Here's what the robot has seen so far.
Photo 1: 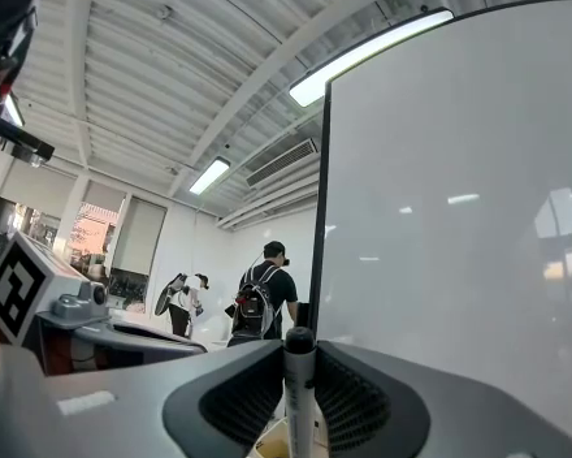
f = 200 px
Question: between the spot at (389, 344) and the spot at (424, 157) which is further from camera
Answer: spot at (424, 157)

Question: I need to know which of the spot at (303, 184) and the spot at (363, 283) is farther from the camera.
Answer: spot at (303, 184)

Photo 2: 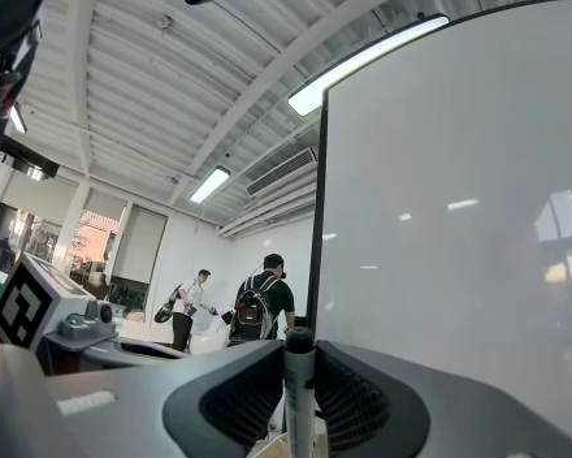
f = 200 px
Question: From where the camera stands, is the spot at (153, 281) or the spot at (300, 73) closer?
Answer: spot at (300, 73)

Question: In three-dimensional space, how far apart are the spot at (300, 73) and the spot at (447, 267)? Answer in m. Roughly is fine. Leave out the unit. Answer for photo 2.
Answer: 1.84

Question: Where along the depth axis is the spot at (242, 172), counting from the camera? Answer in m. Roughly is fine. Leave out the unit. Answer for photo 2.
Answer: 2.55

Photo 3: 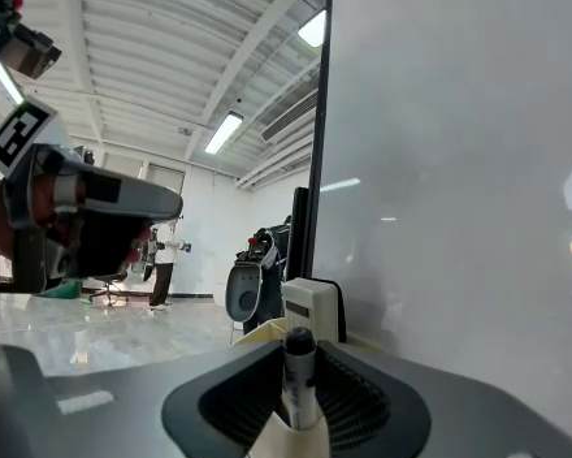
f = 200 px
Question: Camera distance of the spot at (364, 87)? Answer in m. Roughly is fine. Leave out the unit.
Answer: 0.21

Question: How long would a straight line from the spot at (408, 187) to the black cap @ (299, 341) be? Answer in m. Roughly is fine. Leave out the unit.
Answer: 0.16

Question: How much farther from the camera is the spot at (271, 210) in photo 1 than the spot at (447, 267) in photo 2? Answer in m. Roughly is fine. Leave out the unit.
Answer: 3.51

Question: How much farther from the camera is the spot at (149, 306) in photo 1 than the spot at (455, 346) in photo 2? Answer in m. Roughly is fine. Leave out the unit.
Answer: 3.40

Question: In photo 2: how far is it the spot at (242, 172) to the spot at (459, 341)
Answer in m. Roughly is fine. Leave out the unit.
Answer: 2.67

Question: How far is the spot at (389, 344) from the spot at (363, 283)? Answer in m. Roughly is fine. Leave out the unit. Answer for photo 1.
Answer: 0.08

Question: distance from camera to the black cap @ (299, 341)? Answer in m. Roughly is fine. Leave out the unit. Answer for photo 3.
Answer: 0.09

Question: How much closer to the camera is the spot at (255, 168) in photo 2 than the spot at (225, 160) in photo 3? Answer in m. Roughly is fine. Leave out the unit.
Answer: 1.34

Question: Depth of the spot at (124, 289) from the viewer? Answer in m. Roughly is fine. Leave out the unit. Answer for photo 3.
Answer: 3.29

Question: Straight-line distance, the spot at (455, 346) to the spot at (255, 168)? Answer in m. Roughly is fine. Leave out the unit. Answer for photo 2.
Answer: 2.89

